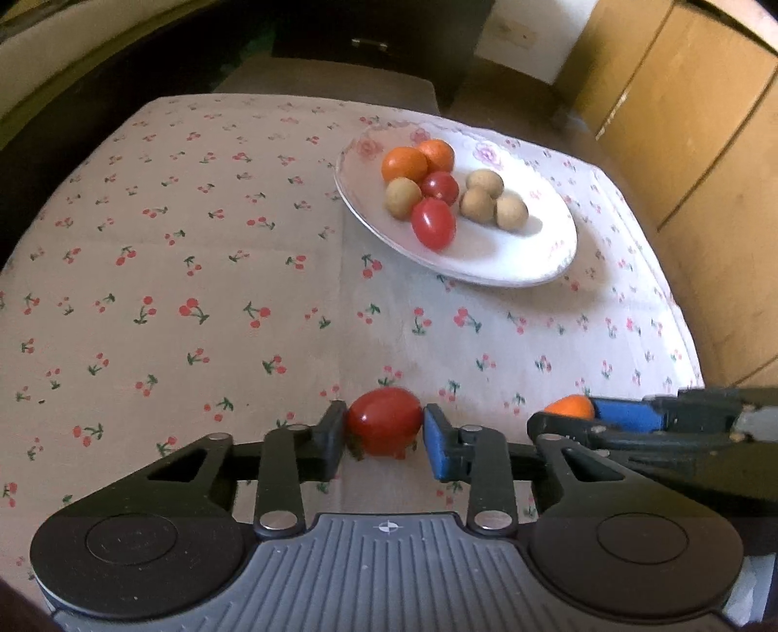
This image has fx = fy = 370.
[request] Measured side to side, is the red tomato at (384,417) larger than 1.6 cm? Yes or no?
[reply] Yes
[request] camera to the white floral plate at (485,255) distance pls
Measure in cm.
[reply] 25.0 cm
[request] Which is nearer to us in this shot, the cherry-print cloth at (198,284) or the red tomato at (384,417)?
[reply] The red tomato
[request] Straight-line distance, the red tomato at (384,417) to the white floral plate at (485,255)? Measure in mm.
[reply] 154 mm
